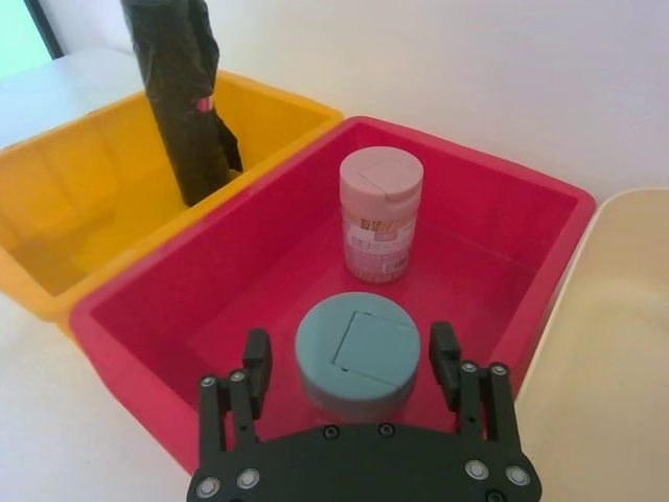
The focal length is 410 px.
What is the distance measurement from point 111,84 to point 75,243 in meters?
0.305

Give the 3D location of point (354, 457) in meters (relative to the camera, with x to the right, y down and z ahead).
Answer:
(0.005, 0.052, 0.103)

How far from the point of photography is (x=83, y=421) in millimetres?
225

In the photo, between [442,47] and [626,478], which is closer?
[626,478]

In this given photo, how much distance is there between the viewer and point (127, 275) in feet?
0.677

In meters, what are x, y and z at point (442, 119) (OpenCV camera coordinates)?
(0.098, -0.121, 0.377)

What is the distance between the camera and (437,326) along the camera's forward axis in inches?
6.66

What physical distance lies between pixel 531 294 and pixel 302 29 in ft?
1.154

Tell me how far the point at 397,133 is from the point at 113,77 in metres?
0.448

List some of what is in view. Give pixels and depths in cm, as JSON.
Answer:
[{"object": "grey-lidded jar", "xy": [358, 350], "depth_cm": 15.6}]

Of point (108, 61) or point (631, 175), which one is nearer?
point (631, 175)

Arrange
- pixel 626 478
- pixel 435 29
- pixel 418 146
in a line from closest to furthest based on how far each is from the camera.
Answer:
pixel 626 478
pixel 418 146
pixel 435 29

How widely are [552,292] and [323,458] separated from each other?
0.140m

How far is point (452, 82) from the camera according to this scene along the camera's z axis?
35.2 cm

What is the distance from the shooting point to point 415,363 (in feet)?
0.503

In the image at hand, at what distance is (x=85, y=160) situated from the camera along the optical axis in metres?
0.330

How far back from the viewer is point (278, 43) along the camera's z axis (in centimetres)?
43.8

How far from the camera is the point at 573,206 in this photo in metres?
0.243
